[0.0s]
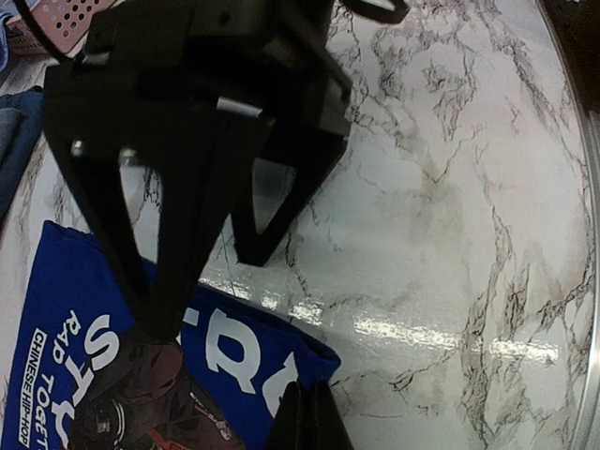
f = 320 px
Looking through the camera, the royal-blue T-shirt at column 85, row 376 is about 0.141 m away.
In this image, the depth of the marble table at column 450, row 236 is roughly 0.167 m.
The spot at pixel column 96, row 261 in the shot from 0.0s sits 0.154 m from the camera.
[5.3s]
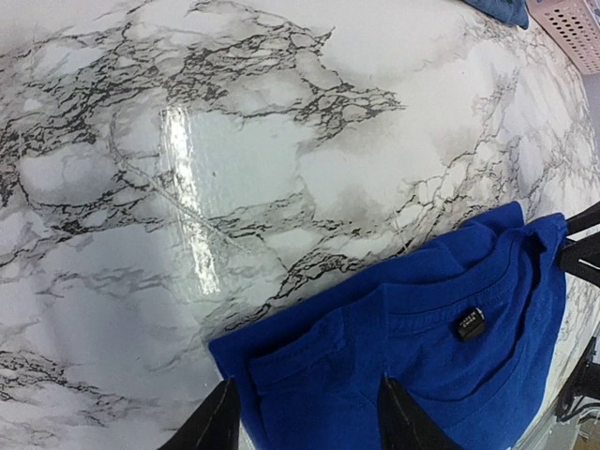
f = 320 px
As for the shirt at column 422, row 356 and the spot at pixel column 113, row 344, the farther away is the shirt at column 422, row 356.
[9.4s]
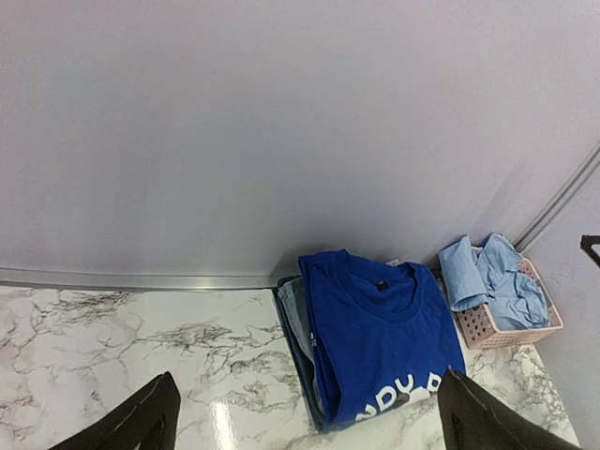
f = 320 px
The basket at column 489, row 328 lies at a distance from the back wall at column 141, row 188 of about 0.580 m.
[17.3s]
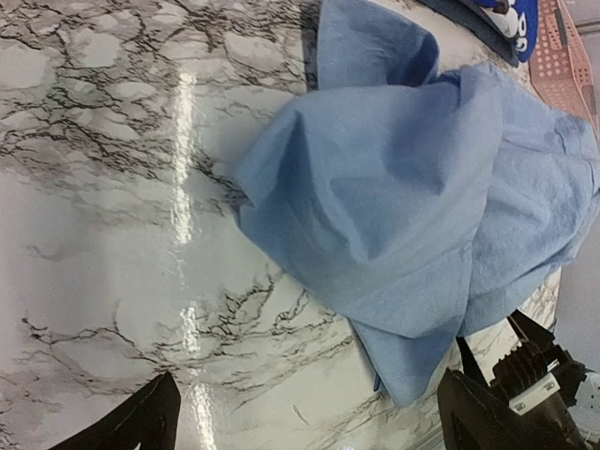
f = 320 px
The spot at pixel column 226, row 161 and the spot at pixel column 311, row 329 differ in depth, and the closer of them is the spot at pixel column 226, row 161.
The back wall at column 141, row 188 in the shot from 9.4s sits 0.318 m from the camera.
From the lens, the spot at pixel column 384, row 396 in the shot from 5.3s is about 0.085 m away.
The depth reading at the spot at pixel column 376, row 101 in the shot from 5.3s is 0.152 m.
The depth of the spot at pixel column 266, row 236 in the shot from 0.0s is 0.164 m.
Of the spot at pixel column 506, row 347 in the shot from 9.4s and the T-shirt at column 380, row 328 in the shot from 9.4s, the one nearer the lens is the T-shirt at column 380, row 328 in the shot from 9.4s.
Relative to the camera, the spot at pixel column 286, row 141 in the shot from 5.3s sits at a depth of 0.130 m.
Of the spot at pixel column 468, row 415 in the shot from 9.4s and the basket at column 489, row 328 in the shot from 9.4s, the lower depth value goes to the spot at pixel column 468, row 415 in the shot from 9.4s.
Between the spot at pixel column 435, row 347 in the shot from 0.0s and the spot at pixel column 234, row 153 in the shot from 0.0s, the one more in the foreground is the spot at pixel column 234, row 153 in the shot from 0.0s.
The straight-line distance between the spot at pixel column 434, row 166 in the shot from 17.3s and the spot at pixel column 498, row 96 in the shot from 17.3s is 0.065 m.
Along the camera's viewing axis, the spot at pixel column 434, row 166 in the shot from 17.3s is 0.131 m out.
